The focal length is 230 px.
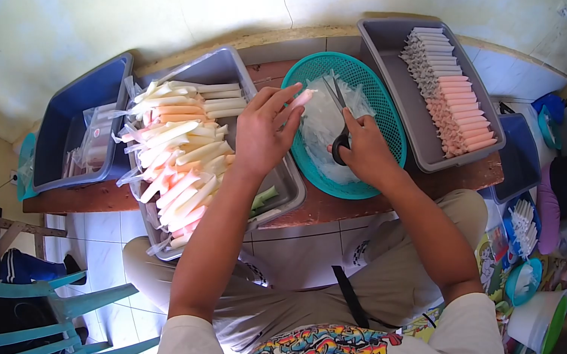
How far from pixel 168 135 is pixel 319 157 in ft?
1.00

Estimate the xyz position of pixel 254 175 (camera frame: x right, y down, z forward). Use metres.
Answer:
(-0.041, -0.002, 0.322)

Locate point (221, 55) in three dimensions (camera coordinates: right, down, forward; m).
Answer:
(-0.138, -0.271, 0.449)

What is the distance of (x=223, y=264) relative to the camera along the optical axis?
0.31m

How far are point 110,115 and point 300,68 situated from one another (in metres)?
0.44

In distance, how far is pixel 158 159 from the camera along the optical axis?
379 millimetres

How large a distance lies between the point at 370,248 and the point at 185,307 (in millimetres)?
500

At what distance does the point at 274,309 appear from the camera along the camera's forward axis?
43.9 cm

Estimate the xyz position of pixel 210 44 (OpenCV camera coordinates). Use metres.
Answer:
(-0.199, -0.361, 0.530)

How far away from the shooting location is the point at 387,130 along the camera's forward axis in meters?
0.45

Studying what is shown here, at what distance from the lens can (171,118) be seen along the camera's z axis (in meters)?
0.43

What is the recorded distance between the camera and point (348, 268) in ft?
2.20

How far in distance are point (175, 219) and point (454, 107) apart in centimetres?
63.4

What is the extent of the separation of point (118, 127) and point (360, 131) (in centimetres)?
50.2

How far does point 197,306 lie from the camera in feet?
0.94

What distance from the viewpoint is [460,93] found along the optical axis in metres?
0.40

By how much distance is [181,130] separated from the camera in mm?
390

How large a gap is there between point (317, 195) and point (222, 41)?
47.4 cm
